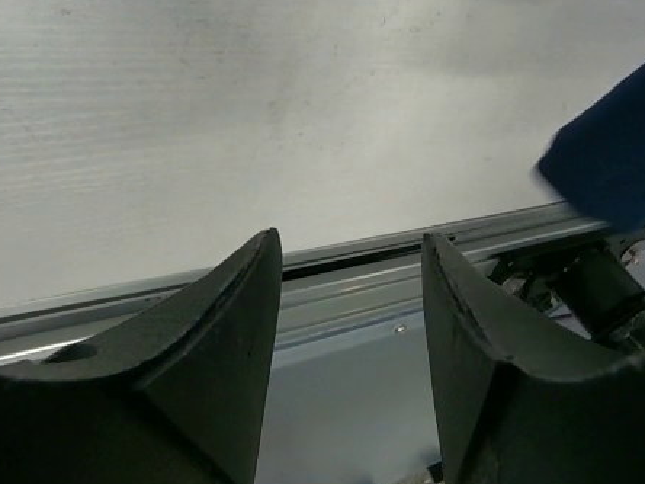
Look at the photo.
> How far must the arm move sideways so the gripper is aligned with the navy fabric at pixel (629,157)? I need it in centimeters.
right by 8.3 centimetres
> how far till the fingertips are even with the navy fabric
I need it in centimeters.
3.4 centimetres
